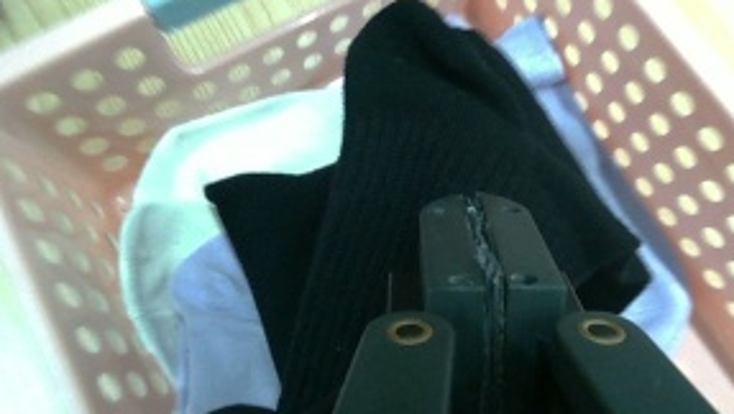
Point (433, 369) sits 6.3 cm from the camera.
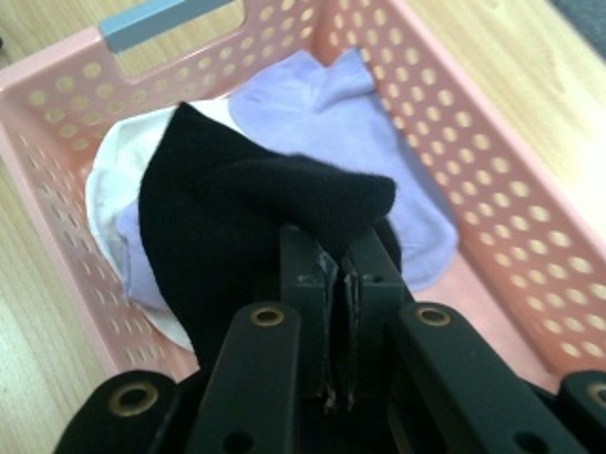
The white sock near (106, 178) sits 23.6 cm from the camera.
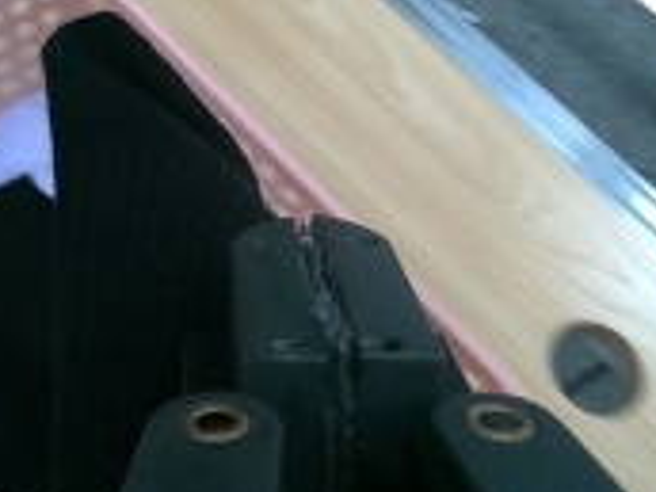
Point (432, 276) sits 43.2 cm from the camera.
